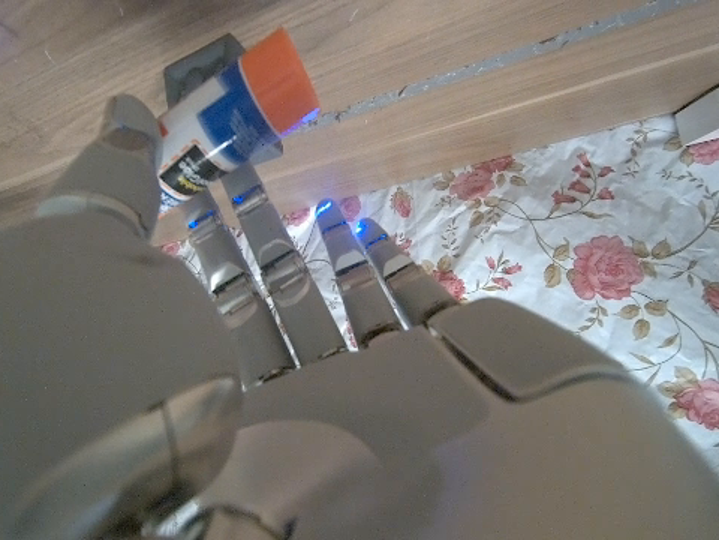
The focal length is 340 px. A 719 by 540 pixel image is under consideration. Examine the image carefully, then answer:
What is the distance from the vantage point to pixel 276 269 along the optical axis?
123 mm

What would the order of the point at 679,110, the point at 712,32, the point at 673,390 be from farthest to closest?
the point at 679,110 > the point at 673,390 > the point at 712,32

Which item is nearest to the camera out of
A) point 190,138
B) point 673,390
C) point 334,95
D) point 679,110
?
point 190,138

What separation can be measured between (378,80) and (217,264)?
219 mm

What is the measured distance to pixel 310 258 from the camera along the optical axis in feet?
1.922

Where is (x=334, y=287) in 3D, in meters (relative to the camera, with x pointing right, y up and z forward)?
(-0.046, -0.027, 0.568)

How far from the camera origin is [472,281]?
0.515 metres

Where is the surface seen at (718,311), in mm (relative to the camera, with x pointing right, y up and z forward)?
(421, -46, 456)

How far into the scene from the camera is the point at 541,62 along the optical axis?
0.310 meters

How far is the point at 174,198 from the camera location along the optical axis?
125 mm

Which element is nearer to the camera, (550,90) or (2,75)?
(2,75)

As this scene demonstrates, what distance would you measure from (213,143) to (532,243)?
1.587 feet

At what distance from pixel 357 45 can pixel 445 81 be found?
0.331ft

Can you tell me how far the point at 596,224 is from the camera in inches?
19.46

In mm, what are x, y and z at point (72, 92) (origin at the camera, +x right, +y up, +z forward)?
(-194, 110, 206)

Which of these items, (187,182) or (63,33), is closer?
(187,182)

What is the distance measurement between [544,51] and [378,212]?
0.306 m

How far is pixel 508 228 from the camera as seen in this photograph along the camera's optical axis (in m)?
0.513

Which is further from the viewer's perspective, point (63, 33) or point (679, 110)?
point (679, 110)

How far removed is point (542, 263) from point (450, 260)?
0.119 m

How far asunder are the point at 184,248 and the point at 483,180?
0.549 meters

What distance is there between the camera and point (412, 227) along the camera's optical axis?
54.9 cm

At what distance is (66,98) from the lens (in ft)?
0.686
